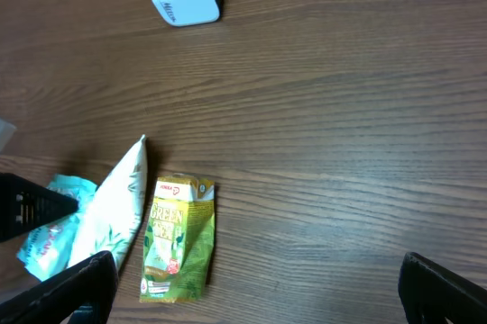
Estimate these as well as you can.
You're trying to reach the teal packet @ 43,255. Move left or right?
left
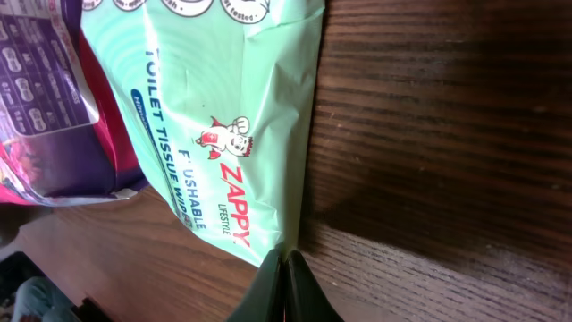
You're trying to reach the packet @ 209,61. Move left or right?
left
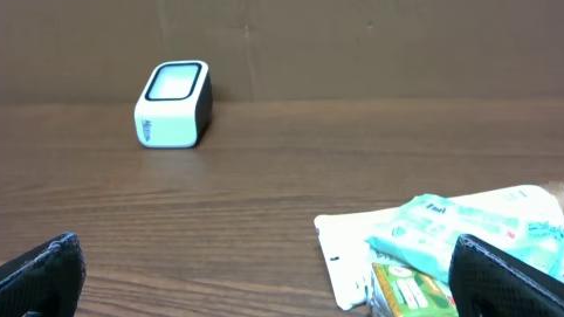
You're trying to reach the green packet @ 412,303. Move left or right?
right
